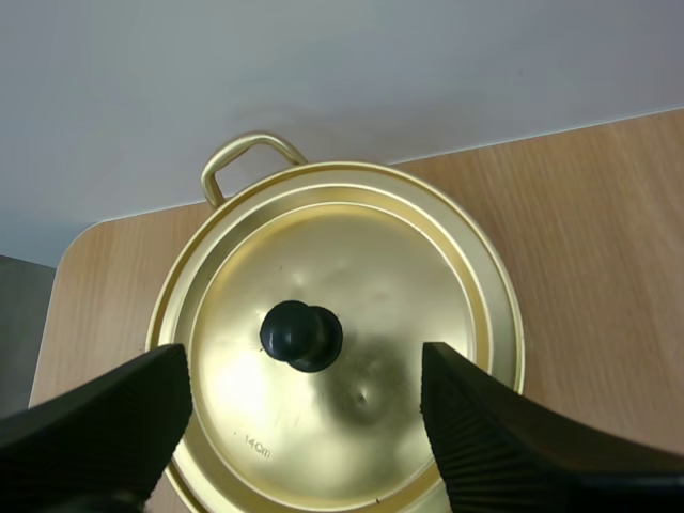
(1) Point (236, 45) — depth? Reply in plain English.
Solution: Point (236, 45) is at a depth of 0.180 metres.
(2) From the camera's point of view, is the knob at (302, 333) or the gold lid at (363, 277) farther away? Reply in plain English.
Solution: From the camera's viewpoint, the farther of the gold lid at (363, 277) and the knob at (302, 333) is the gold lid.
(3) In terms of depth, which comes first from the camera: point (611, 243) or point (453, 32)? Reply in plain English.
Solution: Between point (611, 243) and point (453, 32), the lens is nearest to point (453, 32).
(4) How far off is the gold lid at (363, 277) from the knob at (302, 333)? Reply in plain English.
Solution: The knob at (302, 333) and the gold lid at (363, 277) are 0.044 metres apart.
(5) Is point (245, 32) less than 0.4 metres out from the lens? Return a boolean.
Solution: True
